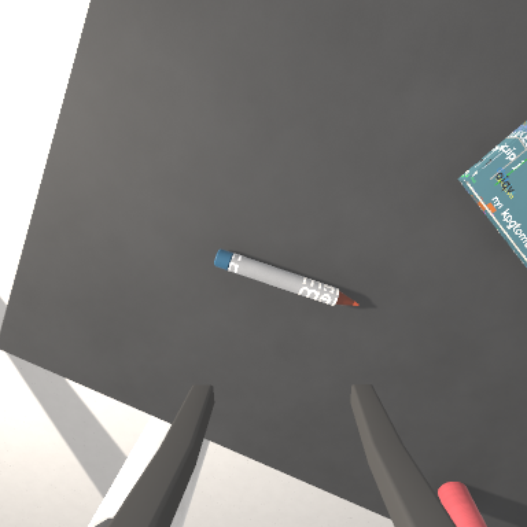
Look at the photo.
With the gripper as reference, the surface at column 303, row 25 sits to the right.
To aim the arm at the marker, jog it 0.2 cm left and 0.9 cm up.
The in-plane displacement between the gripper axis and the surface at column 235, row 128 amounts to 3.0 cm left and 10.7 cm up.
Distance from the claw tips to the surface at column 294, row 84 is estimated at 17.1 cm.
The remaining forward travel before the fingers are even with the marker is 10.0 cm.
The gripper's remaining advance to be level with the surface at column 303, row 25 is 10.8 cm.
